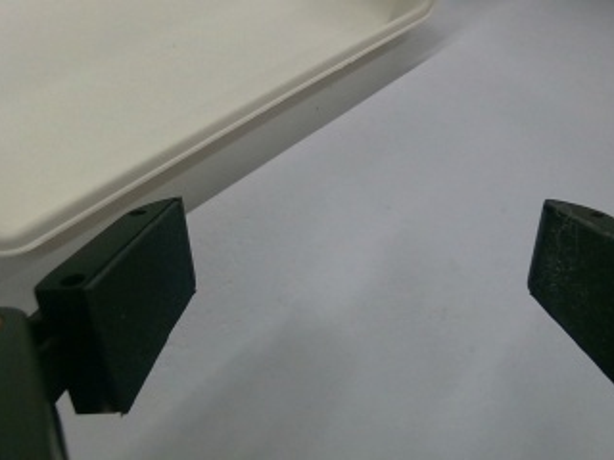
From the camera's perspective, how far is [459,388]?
13.1 cm

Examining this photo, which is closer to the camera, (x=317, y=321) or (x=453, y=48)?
(x=317, y=321)

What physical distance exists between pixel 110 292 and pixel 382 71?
0.194 m

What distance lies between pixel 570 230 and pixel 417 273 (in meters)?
0.072

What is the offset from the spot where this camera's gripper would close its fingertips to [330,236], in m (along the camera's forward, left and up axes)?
(0.051, 0.008, -0.001)

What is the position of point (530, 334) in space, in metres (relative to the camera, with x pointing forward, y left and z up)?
(0.141, -0.079, -0.037)

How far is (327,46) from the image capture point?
0.233 m

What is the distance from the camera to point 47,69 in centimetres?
21.1

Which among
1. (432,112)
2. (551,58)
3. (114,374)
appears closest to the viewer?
(114,374)

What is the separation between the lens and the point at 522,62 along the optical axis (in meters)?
0.235

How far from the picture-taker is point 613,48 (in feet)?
0.813

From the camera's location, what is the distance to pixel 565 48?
0.804ft

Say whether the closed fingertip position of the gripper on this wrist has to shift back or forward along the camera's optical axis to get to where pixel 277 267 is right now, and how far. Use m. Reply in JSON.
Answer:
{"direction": "forward", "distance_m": 0.043}

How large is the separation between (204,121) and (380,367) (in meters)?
0.132

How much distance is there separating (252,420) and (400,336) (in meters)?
0.054

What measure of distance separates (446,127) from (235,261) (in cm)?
12.2

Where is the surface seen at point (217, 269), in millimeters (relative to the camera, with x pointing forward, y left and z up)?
(153, 32, -14)

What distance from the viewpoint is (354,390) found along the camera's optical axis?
0.426 feet

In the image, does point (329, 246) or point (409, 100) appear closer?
point (329, 246)

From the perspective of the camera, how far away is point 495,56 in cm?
23.6

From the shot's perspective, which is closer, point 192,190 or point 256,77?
point 192,190

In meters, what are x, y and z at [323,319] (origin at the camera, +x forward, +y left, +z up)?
(0.143, -0.006, -0.031)

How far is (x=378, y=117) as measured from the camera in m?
0.202

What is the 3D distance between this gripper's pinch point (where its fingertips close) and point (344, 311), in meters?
0.043

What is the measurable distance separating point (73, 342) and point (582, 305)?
0.095 m

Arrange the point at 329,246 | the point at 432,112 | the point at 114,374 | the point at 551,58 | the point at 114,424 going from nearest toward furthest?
the point at 114,374, the point at 114,424, the point at 329,246, the point at 432,112, the point at 551,58

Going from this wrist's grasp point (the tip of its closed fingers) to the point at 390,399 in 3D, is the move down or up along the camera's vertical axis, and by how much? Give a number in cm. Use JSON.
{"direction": "down", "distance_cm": 5.1}
